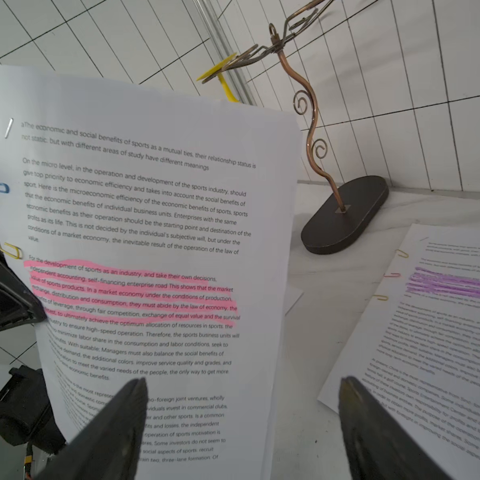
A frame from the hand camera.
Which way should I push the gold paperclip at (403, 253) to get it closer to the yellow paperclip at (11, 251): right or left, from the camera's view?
Left
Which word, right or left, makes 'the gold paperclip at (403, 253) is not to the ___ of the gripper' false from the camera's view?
Right
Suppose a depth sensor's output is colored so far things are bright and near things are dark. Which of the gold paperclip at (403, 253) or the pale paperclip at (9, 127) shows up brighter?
The gold paperclip
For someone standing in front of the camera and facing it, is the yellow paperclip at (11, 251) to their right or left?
Right
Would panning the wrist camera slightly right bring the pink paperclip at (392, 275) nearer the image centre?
Yes
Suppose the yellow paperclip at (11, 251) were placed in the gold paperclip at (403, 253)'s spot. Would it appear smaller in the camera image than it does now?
Yes
